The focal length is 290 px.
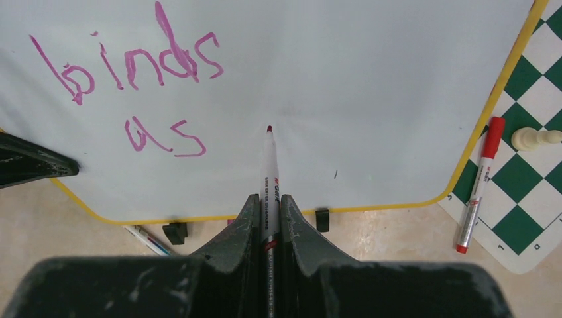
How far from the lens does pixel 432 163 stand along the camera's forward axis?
0.759 feet

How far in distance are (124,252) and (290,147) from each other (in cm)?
24.1

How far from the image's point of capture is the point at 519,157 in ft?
0.960

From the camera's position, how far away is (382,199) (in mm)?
266

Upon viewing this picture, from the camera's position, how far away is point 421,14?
14.9 centimetres

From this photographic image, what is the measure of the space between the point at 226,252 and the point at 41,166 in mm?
233

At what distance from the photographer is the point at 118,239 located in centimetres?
32.4

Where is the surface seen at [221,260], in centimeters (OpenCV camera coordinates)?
(-1.4, 2.3, 6.6)

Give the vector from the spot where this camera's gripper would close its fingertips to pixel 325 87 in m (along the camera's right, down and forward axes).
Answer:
(0.032, -0.067, 0.032)

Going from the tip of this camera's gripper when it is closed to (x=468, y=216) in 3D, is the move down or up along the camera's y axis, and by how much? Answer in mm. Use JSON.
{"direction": "down", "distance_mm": 37}

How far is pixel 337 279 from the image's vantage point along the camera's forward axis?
0.032 metres

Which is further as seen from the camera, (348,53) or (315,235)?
(348,53)

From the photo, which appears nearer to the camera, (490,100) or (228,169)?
(490,100)

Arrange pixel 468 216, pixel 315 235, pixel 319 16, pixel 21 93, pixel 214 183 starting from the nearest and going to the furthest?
pixel 315 235 < pixel 319 16 < pixel 21 93 < pixel 214 183 < pixel 468 216

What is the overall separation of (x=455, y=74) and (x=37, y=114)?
279 millimetres

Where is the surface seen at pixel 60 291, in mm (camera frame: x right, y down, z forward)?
(-24, 14, 30)

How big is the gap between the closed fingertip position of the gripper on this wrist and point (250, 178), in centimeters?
10.1

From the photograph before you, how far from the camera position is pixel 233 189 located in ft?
0.844

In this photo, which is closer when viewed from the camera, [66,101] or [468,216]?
[66,101]

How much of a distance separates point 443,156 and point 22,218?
0.449m

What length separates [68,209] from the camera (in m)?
0.327

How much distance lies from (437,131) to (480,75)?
0.046m

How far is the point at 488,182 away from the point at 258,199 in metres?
0.282

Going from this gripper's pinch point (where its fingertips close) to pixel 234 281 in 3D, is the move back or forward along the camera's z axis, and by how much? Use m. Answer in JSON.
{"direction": "back", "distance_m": 0.107}

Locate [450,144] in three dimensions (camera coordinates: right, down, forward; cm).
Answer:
(12.9, -1.3, 21.6)

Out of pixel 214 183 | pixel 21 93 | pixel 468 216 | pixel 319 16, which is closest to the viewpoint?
pixel 319 16

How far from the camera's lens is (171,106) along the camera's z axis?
193 mm
